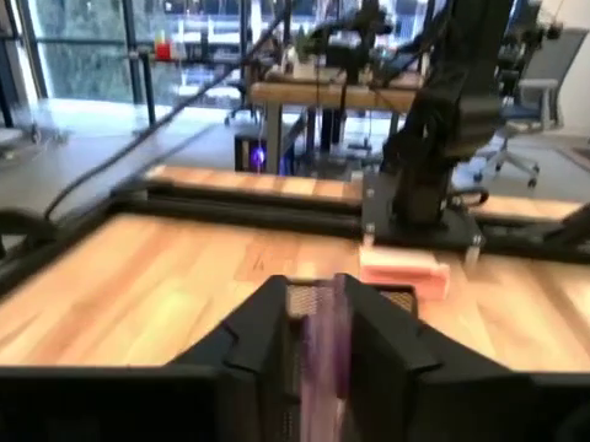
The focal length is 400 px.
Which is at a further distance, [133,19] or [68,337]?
[133,19]

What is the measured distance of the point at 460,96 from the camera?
0.367 meters

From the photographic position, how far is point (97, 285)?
357 millimetres

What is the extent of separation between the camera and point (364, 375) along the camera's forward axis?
7.9cm

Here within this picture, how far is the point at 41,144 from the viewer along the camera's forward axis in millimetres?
3551

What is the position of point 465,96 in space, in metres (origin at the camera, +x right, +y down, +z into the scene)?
(0.154, -0.113, 0.369)

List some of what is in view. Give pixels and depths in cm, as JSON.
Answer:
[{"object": "pink pen", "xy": [325, 350], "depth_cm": 8.5}]

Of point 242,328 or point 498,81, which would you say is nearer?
point 242,328

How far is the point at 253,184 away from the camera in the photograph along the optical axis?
1.998 feet

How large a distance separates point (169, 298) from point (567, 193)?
3.246m

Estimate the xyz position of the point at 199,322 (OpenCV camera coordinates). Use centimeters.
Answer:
(-7.7, 8.2, 31.8)

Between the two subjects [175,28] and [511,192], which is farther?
[175,28]

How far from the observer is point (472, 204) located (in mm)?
530

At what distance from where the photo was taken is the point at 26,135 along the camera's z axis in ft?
11.522

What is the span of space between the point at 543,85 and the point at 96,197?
300.6 cm

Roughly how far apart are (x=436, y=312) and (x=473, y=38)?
0.794 ft

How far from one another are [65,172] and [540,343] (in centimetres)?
337.4

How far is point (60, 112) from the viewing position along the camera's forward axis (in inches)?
172.85
